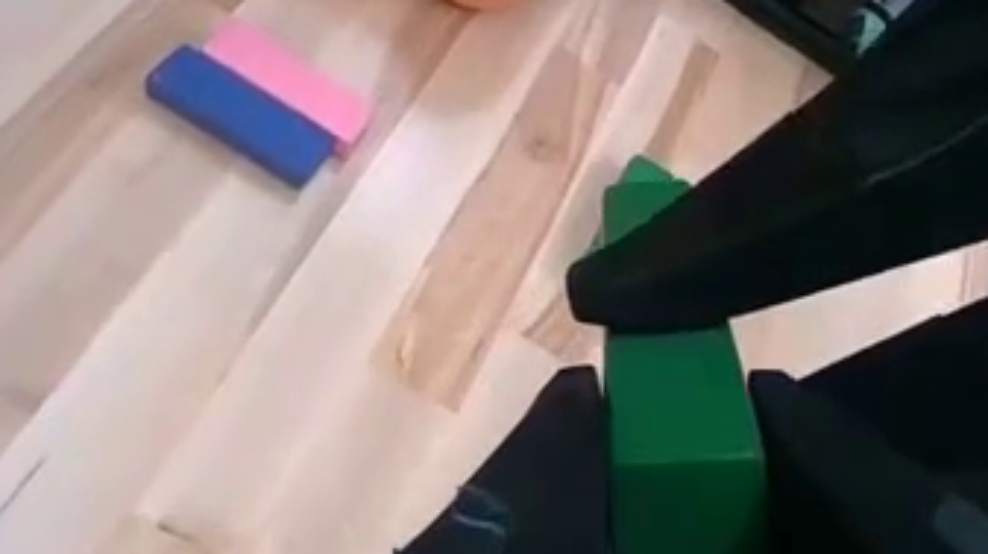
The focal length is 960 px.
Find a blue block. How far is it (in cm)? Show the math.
Pixel: (197, 86)
Edges: (160, 64), (321, 166)
Apparent size = sqrt((321 - 160)^2 + (166 - 64)^2) = 191 px
Real size: about 7.7 cm
Distance = focal length * real size / apparent size = 960 * 7.7 / 191 = 38.7 cm
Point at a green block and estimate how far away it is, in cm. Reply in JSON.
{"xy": [684, 435], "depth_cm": 8.9}
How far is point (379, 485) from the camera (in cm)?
37.2
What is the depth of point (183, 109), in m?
0.40
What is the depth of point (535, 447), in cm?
8.4
